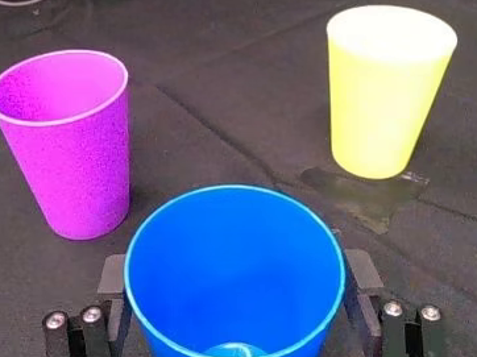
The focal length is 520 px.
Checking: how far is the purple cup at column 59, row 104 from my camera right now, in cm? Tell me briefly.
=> 27.3 cm or so.
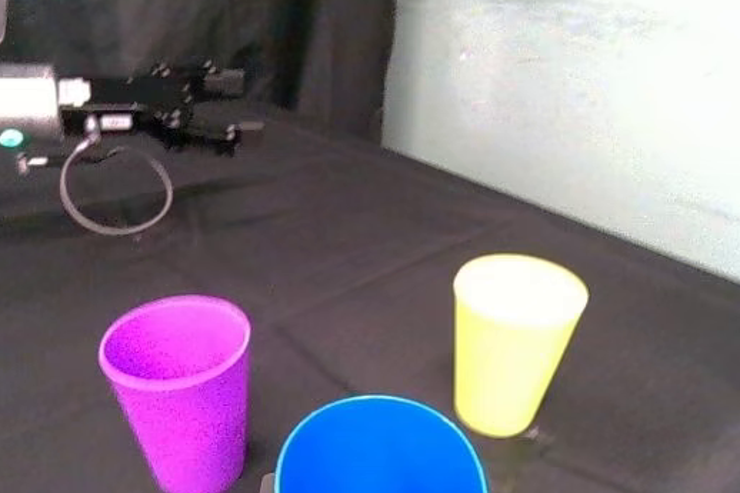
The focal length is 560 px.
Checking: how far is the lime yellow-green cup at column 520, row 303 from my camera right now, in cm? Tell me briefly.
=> 27.1 cm or so.
